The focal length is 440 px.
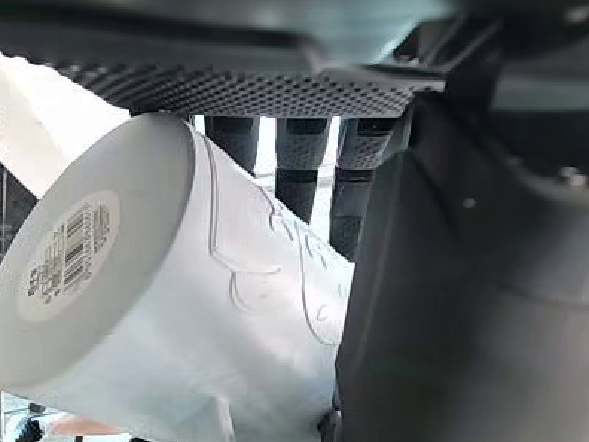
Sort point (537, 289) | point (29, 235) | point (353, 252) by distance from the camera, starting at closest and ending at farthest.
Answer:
point (537, 289) < point (29, 235) < point (353, 252)

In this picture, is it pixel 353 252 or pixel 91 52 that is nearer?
pixel 91 52

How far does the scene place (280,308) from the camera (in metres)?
0.08

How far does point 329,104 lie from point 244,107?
17mm

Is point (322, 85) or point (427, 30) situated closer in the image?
point (427, 30)

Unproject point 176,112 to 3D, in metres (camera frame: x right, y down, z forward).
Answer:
(-0.025, -0.023, 0.092)

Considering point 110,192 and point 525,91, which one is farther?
point 110,192

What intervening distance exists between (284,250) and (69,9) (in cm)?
5.4

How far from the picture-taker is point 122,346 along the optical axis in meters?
0.07

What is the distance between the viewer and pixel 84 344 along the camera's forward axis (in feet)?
0.23

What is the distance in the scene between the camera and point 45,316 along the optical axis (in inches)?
3.24

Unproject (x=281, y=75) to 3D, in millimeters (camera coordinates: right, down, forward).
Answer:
(-2, -24, 74)

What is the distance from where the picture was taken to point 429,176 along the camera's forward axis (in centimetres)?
5.2

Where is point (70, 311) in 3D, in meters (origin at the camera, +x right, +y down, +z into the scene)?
(-0.041, 0.016, 0.077)

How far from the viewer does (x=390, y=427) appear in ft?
0.20

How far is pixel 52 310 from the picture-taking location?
0.08 metres

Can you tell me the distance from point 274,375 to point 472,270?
48 millimetres

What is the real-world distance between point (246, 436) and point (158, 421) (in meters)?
0.02

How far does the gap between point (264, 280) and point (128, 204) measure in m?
0.03

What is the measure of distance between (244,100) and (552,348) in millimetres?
64

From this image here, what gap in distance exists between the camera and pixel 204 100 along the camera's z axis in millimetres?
88

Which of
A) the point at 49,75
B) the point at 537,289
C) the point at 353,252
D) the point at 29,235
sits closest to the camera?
the point at 537,289

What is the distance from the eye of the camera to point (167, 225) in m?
0.07
